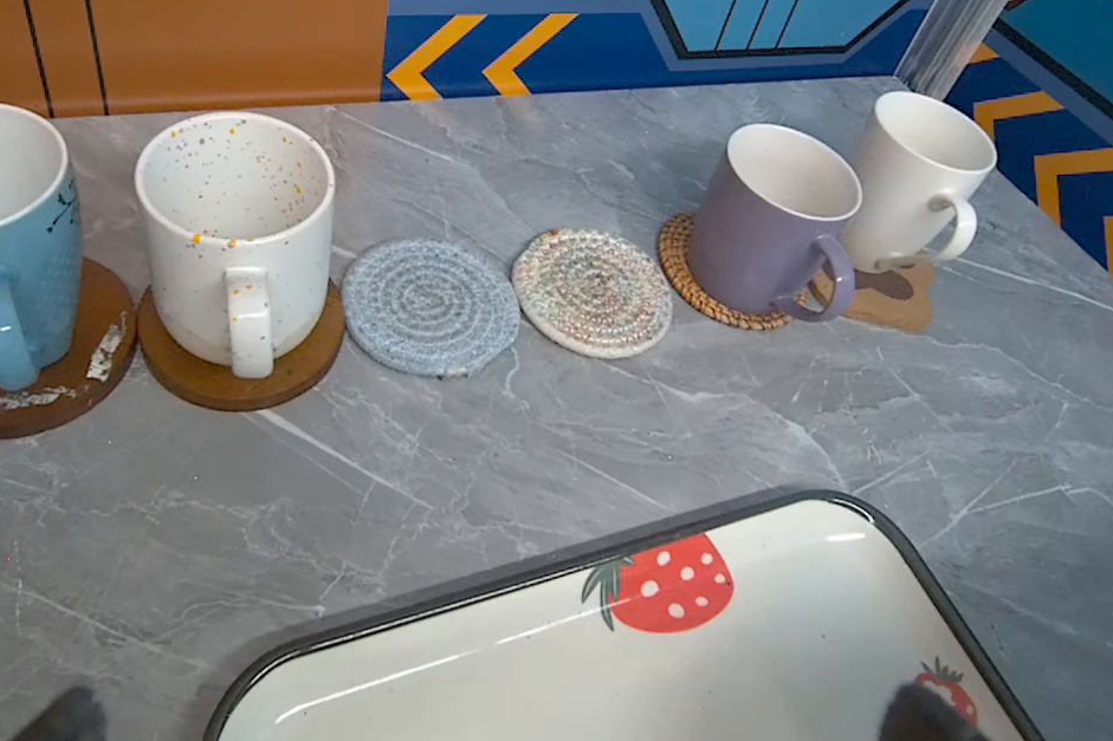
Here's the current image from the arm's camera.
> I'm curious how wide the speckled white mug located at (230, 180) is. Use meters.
0.079 meters
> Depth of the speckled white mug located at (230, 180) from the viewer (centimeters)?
42.1 centimeters.
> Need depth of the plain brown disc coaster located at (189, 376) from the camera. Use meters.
About 0.411 meters.
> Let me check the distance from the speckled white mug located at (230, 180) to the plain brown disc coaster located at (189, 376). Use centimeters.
9.8 centimeters
